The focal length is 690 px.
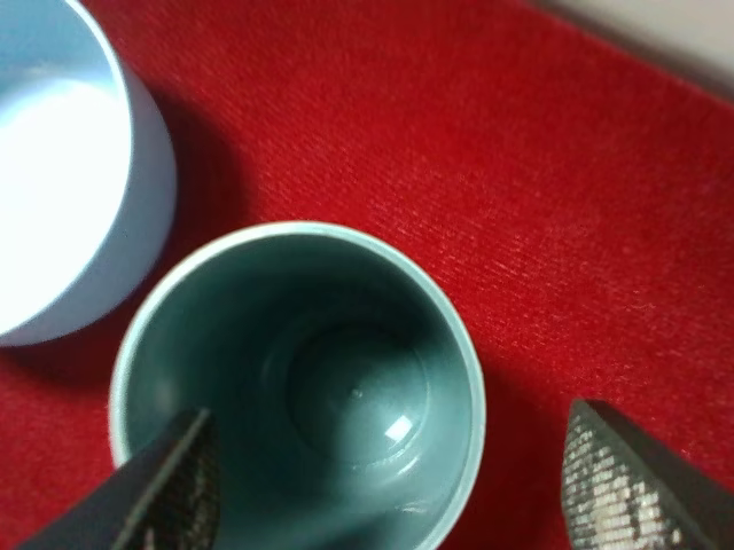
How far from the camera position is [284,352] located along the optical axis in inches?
8.72

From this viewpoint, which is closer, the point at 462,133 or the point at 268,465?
the point at 268,465

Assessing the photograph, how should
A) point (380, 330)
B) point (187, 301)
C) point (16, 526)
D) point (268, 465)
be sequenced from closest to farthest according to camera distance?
point (16, 526) → point (187, 301) → point (268, 465) → point (380, 330)

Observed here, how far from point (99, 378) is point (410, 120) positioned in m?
0.137

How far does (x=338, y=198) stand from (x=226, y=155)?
0.139 ft

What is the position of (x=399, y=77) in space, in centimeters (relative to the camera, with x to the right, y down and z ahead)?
(1.2, -7.0, 23.9)

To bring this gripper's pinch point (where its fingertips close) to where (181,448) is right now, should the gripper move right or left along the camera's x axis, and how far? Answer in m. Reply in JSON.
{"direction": "left", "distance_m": 0.034}

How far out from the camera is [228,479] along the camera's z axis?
170 millimetres

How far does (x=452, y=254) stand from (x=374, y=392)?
0.052 m

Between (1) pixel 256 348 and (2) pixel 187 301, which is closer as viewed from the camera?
(2) pixel 187 301

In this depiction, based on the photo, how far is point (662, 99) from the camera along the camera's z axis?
0.231 meters

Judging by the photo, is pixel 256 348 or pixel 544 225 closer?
pixel 256 348

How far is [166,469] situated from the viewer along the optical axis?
10.7 cm

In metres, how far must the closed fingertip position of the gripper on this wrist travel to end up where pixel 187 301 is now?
0.053

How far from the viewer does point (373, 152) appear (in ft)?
0.777

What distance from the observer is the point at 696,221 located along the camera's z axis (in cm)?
22.6

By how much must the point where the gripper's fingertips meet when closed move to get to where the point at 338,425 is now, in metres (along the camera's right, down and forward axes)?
(-0.013, 0.017, 0.105)

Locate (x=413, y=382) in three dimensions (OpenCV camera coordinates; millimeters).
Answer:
(16, 33, 223)

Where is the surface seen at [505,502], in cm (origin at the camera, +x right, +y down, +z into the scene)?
(4.5, 7.1, 22.1)

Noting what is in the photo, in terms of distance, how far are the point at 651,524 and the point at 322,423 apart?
0.134 meters

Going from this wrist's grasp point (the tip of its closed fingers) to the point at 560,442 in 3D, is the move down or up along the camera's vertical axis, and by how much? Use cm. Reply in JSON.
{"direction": "down", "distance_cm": 2.2}

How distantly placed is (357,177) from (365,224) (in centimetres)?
1.7

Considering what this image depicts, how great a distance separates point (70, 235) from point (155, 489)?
16.2 cm

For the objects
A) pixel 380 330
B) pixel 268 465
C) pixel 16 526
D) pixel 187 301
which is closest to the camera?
pixel 16 526

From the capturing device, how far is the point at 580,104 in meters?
0.233

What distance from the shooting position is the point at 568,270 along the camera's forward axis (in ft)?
0.746

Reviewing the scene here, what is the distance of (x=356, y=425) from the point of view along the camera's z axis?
22.4cm
